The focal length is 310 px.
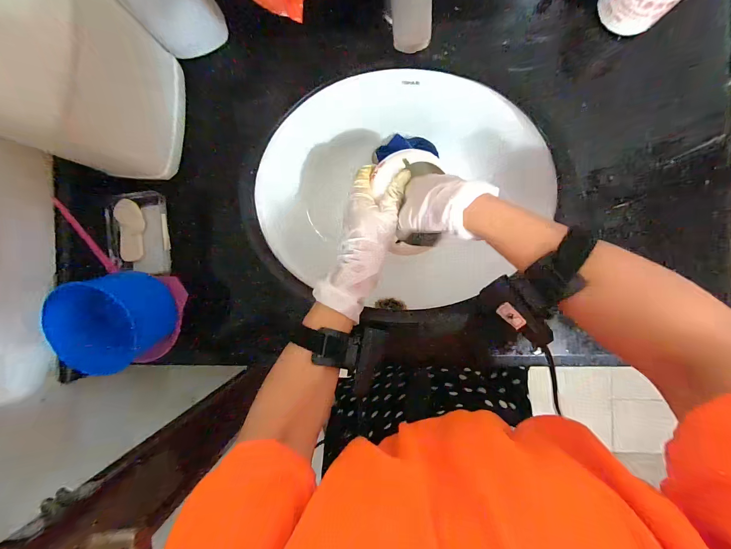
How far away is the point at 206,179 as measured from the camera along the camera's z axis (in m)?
0.42

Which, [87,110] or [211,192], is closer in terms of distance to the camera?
[87,110]

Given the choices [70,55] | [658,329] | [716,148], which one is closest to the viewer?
[658,329]

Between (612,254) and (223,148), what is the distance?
1.515 ft

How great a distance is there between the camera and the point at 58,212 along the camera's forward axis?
13.68 inches

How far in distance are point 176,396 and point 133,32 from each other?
51.5cm

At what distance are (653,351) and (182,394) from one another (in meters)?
0.63

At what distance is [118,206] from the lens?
40.9 cm

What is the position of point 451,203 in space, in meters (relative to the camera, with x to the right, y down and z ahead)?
(0.079, -0.065, 0.280)

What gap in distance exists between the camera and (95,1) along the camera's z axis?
292mm

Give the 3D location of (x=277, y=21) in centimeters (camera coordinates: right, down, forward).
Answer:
(-11.4, -32.4, 39.4)

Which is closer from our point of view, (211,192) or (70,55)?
(70,55)

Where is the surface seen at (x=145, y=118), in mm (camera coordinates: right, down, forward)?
(-253, -180, 353)

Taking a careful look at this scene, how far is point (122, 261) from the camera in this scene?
424 millimetres

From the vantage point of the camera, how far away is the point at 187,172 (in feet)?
1.37

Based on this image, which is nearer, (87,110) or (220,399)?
(87,110)

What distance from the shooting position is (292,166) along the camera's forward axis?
497mm

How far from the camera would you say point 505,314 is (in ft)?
0.93

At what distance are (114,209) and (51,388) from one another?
22.7 cm

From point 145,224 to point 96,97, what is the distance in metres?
0.16

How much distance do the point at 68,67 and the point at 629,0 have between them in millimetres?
560

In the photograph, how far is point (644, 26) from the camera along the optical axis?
0.35 m

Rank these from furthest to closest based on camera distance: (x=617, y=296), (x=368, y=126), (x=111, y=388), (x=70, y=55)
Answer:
(x=368, y=126) → (x=111, y=388) → (x=70, y=55) → (x=617, y=296)
